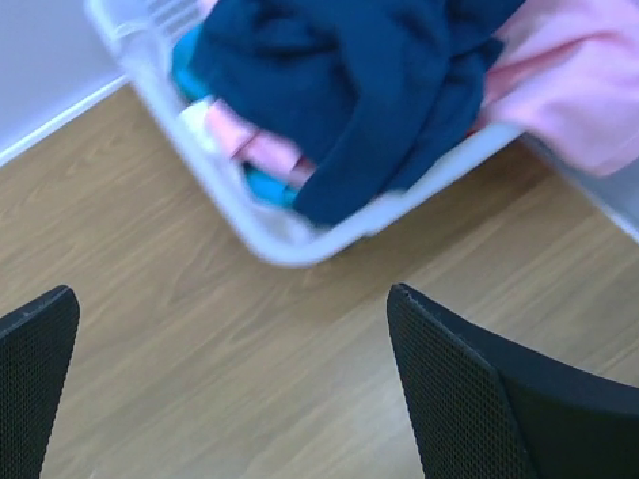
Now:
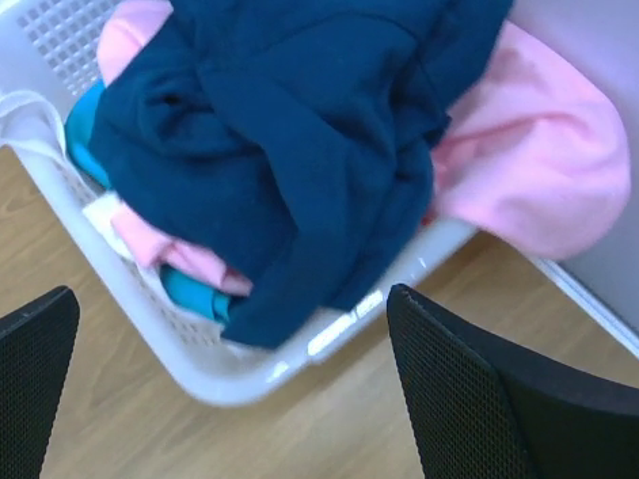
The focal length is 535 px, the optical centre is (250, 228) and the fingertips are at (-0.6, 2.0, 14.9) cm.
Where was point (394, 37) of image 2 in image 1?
out of view
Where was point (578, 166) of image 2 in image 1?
[623, 78]
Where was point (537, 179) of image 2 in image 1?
[583, 87]
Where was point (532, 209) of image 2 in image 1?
[577, 115]
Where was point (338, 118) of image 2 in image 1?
[400, 16]
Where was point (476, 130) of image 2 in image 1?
[528, 56]
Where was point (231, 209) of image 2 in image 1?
[307, 99]
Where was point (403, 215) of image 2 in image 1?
[454, 113]
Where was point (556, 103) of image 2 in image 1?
[604, 24]
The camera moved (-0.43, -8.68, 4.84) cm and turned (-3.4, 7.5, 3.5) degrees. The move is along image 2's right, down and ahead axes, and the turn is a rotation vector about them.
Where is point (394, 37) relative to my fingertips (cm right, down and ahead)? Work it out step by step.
In image 1: out of view, so can't triangulate
Estimated depth ≈ 24.3 cm
Right of the camera = (x − centre x) × depth / focal length = (394 − 250) × 24.3 / 535 = 6.5 cm
Down from the camera = (y − centre y) × depth / focal length = (37 − 228) × 24.3 / 535 = -8.7 cm
Offset = (right, down, depth) − fingertips = (6.5, -8.7, 24.3) − (-0.6, 2.0, 14.9) = (7.1, -10.7, 9.4) cm
If I closed now, would that point be between the fingertips? no
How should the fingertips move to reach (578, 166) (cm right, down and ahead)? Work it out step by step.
In image 1: (623, 78)
Lens distortion: small
Without the rotation = (623, 78) rotated by (3.4, -7.5, -3.5) degrees = (523, 37)
Disparity in y = 37 − 166 = -129 px
Pixels from centre = 37 − 228 = -191 px
Depth = (focal length × move down − pixels from centre × move ahead) / disparity = (535 × (-8.68) − (-191) × 4.84) / (-129) = (-4643.8 − (-924.44)) / (-129) = -3719.36 / (-129) = 28.8 cm
Right of the camera ≈ 17.9 cm
Down from the camera ≈ -3.4 cm
Offset = (right, down, depth) − fingertips = (17.9, -3.4, 28.8) − (-0.6, 2.0, 14.9) = (18.5, -5.4, 13.9) cm
If I closed now, would that point be between the fingertips? no
